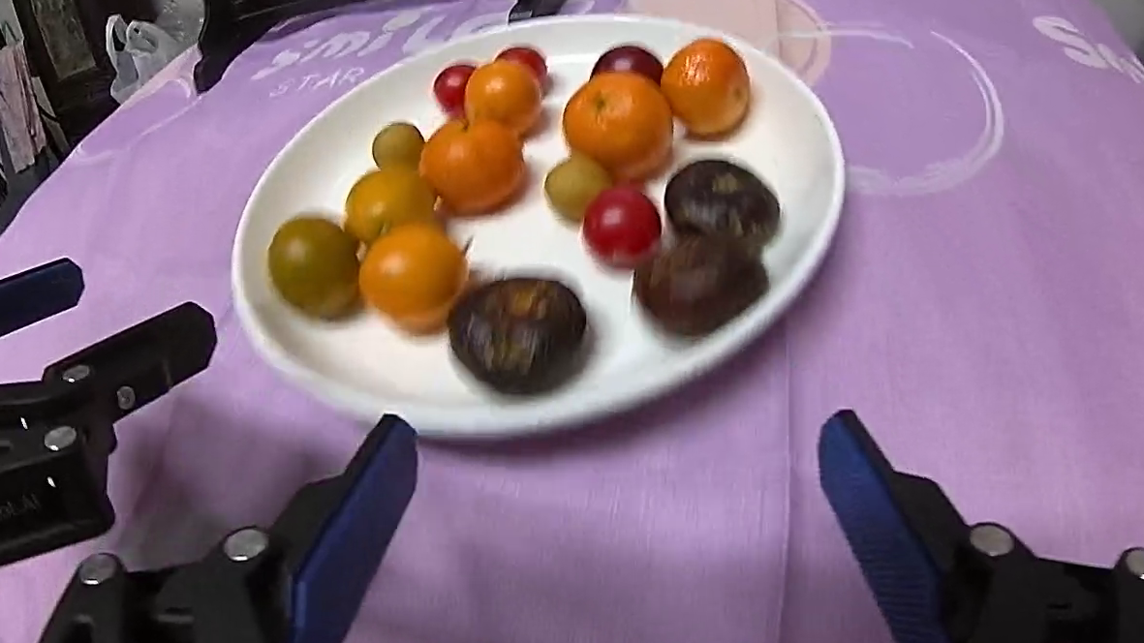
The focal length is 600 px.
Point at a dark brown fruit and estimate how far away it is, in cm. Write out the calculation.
Position in the image: (519, 331)
Opposite edges: (448, 335), (586, 335)
Apparent span = 586 - 448 = 138 px
Real span ≈ 4.2 cm
Depth = focal length × real span / apparent span = 600 × 4.2 / 138 = 18.3 cm
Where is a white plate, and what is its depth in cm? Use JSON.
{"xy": [357, 366], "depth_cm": 19.5}
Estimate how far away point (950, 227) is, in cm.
21.0
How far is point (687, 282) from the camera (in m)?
0.178
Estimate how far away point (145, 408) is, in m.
0.195
